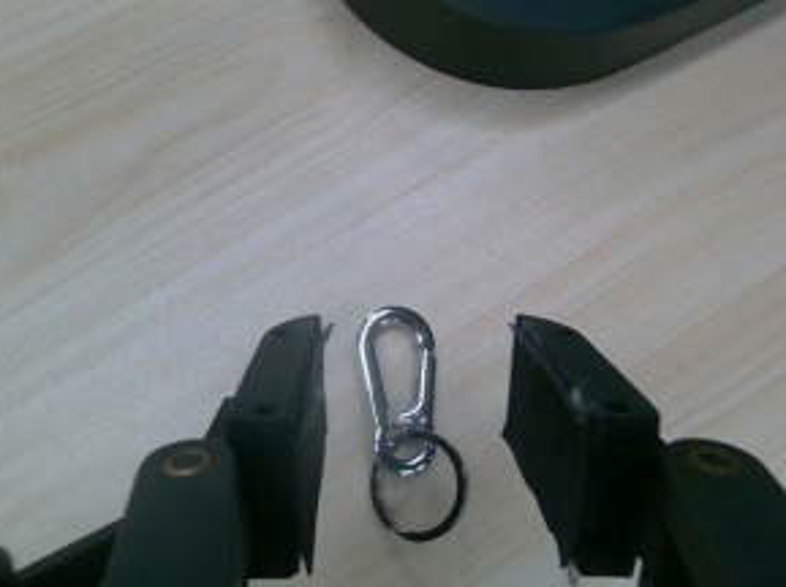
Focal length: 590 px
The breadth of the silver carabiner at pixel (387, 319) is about 19 millimeters.
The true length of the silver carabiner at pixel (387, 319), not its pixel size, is 49 millimeters.
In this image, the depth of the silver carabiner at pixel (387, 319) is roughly 176 millimeters.
